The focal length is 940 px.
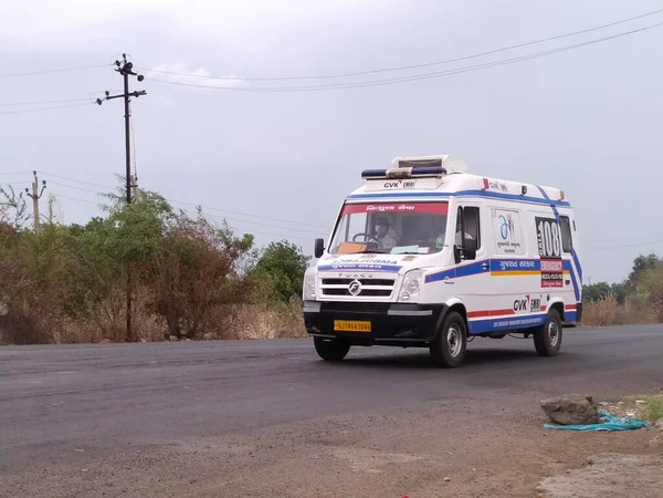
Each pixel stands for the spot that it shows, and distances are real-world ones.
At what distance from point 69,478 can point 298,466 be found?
1687mm

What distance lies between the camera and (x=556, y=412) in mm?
9445

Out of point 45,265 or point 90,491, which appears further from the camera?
point 45,265

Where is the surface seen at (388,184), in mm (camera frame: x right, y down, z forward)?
(917, -1041, 15094)

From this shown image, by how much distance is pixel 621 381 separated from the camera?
13.8 metres

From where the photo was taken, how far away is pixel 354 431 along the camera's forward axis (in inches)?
341

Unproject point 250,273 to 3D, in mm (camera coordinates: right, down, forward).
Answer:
(-2408, 737, 27781)

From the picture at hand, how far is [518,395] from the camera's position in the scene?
11.6 metres

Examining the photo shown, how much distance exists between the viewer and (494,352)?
18.6 meters

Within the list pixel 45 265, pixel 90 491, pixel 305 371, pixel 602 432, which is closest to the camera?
pixel 90 491

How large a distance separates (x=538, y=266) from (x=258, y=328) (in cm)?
1283

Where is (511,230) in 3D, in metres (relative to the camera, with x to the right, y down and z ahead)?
(3.04, -0.31, 15.85)

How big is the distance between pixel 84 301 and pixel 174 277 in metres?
2.55

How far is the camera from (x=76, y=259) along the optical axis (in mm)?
26312

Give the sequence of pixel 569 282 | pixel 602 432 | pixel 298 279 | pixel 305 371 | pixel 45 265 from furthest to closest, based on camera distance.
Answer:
pixel 298 279 > pixel 45 265 > pixel 569 282 > pixel 305 371 > pixel 602 432

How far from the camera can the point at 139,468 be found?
6.81 metres

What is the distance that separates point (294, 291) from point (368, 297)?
31.6 metres

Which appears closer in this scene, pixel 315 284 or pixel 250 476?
pixel 250 476

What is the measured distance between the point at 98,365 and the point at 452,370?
5.22 m

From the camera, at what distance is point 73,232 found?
28.2m

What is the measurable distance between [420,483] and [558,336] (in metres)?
11.7

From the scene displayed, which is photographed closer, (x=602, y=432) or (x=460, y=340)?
(x=602, y=432)

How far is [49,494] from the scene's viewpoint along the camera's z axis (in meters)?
6.07
